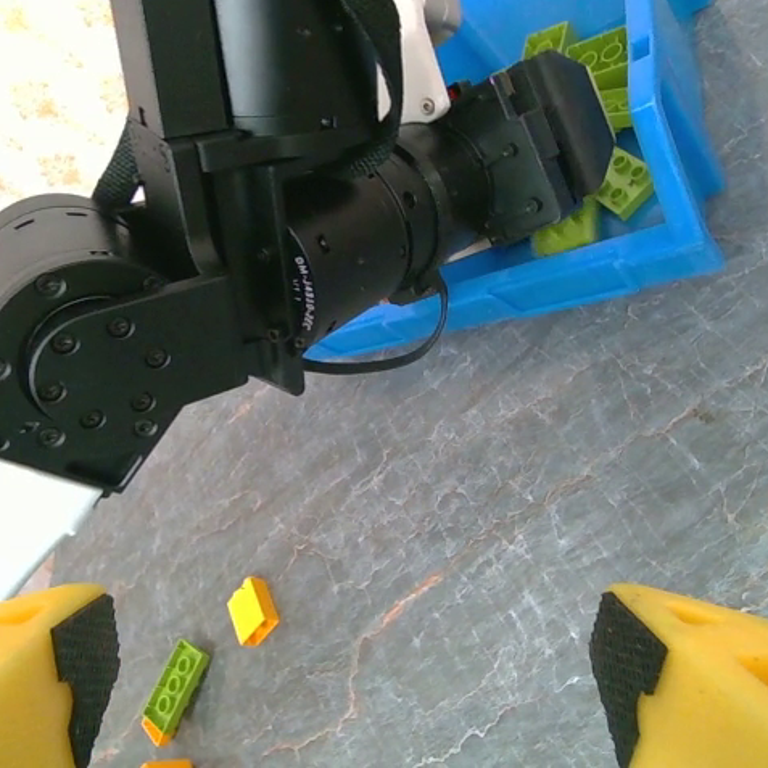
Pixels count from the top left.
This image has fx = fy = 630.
- Check whether the blue bin near (664, 245) sits less than 100mm away from the jaw tips. Format: JSON
- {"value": false}
- Check whether the green lego near (575, 232) sits less than 730mm away from the jaw tips. Format: JSON
- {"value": true}
- Check whether the green brick near (604, 52) sits less than 1000mm away from the jaw tips. Format: JSON
- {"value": true}
